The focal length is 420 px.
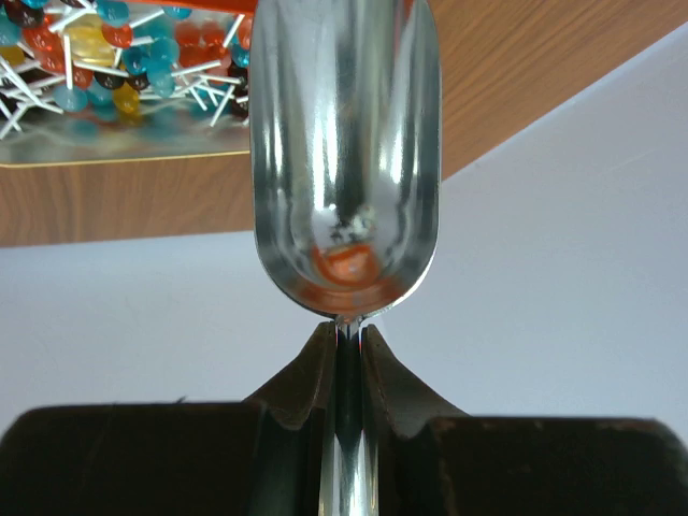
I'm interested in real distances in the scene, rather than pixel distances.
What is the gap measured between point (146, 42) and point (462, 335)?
0.517m

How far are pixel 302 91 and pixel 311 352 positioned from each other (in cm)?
7.0

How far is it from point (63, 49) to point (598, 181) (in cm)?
46.2

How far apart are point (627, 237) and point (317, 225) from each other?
16.34 inches

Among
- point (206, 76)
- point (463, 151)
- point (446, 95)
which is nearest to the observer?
point (206, 76)

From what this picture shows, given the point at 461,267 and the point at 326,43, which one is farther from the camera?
the point at 461,267

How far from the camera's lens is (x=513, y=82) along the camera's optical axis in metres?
0.384

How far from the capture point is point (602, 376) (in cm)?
45.6

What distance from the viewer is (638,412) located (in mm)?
432

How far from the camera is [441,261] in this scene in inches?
24.46

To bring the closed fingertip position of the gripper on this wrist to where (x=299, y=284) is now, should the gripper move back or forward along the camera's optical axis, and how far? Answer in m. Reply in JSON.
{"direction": "back", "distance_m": 0.021}

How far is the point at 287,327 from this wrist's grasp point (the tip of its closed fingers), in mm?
497

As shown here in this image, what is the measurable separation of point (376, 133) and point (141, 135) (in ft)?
0.663

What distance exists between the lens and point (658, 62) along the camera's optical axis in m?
0.385

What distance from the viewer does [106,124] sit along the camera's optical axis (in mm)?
252

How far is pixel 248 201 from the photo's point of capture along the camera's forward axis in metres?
0.502

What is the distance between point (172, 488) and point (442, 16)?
311mm

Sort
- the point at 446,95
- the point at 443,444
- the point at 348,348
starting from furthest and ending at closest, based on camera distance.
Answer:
the point at 446,95, the point at 348,348, the point at 443,444

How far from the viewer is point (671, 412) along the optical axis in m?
0.408

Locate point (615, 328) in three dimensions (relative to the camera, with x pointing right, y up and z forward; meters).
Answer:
(0.277, -0.067, 0.441)

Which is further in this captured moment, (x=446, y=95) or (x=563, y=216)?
(x=563, y=216)

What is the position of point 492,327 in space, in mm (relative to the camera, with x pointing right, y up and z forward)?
(187, -83, 562)

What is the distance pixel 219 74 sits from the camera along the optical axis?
9.77 inches

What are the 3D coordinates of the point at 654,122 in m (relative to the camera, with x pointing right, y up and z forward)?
(0.284, 0.135, 0.393)

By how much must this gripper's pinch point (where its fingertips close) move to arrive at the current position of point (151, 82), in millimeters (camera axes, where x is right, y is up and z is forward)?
(-114, 123, 91)

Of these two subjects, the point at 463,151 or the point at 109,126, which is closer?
the point at 109,126

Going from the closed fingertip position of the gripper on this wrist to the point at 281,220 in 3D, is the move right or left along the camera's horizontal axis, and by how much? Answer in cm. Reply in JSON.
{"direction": "left", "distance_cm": 2.0}
